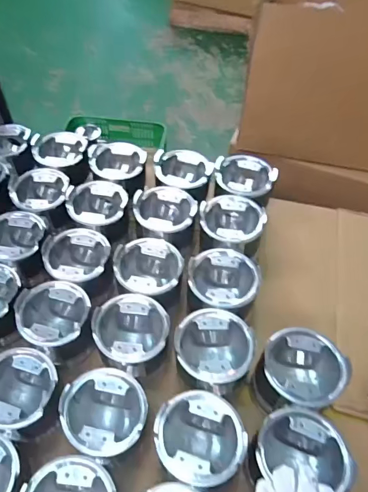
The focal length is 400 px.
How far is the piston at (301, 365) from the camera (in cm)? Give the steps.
Edge pixels: (254, 370), (351, 370)
Actual size: about 12.6 cm
Apparent size = 351 - 254 = 97 px
Distance = focal length * actual size / apparent size = 400 * 12.6 / 97 = 52.0 cm
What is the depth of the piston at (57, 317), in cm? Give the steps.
Edge pixels: (56, 280), (56, 364)
Actual size: about 11.9 cm
Apparent size = 364 - 280 = 84 px
Distance = focal length * actual size / apparent size = 400 * 11.9 / 84 = 56.7 cm
